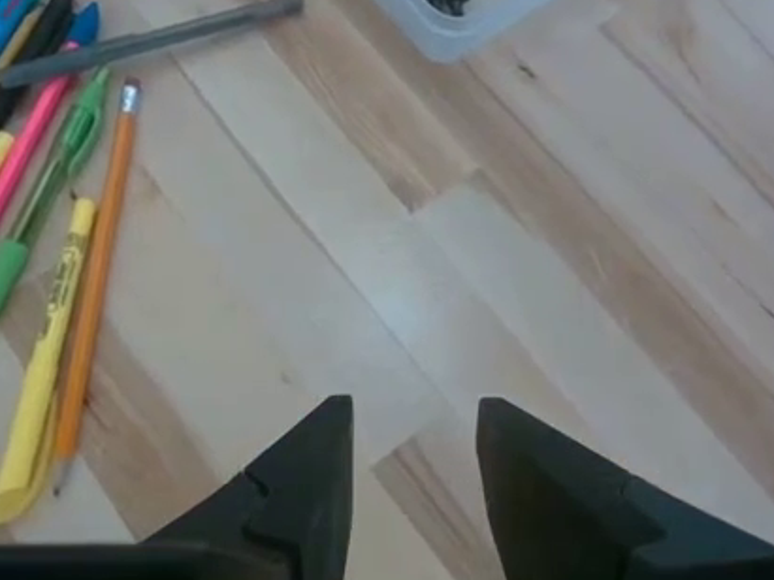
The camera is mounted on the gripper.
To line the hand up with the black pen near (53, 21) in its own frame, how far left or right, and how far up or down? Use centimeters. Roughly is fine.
left 16 cm, up 8 cm
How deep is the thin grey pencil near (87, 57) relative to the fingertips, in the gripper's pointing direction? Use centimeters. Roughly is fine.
21 cm
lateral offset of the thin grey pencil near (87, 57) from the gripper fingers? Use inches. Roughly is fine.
left 5 in
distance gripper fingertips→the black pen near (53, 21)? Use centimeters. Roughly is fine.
29 cm
